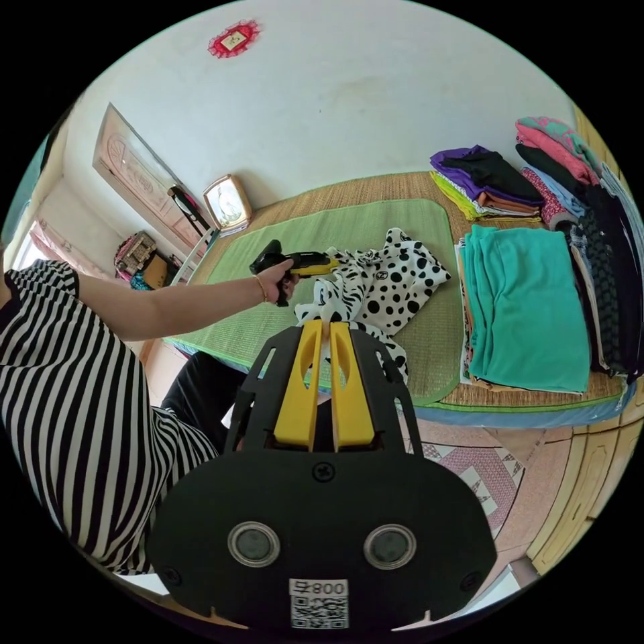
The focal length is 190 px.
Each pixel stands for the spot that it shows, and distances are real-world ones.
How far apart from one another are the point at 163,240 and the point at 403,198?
7.513 ft

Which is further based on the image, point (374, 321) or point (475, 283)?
point (374, 321)

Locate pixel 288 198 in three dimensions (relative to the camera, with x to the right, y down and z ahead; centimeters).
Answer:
(-18.3, -73.4, 91.8)

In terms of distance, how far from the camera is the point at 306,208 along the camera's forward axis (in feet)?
2.525

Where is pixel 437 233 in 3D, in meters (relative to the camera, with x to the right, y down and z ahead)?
(0.333, -0.268, 0.442)

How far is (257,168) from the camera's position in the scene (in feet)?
2.507

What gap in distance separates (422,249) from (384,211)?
0.834 ft

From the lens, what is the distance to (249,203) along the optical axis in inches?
38.97

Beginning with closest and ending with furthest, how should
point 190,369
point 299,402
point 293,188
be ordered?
point 299,402 → point 190,369 → point 293,188

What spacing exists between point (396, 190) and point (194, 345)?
100.1 cm

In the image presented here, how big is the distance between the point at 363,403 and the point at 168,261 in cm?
271.2

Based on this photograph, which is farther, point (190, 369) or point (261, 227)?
point (261, 227)

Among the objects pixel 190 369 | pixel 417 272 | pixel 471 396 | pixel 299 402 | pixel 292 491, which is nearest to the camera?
pixel 292 491

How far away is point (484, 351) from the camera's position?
0.217 metres

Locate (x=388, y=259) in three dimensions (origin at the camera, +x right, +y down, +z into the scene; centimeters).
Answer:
(16.7, -16.8, 43.3)

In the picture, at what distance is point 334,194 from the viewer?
0.739 meters

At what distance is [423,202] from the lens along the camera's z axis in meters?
0.517

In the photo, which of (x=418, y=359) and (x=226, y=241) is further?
(x=226, y=241)

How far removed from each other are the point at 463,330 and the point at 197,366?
2.450 feet

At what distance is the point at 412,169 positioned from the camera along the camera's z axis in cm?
60.8

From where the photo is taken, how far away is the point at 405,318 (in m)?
0.375

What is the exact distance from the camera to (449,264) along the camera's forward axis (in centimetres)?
38.8

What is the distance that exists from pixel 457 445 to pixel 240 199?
163.3 cm
